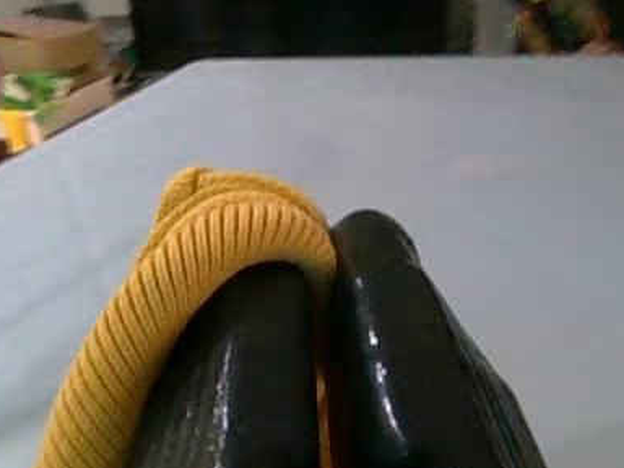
What's the distance to pixel (147, 306) from the camera position?
A. 15 cm B. 10 cm C. 6 cm D. 4 cm
C
What's the distance to pixel (519, 236) from the camera position?
A. 110 cm B. 65 cm C. 38 cm
C
What's the distance to pixel (142, 338) from the camera position?
A. 6 cm B. 4 cm
A
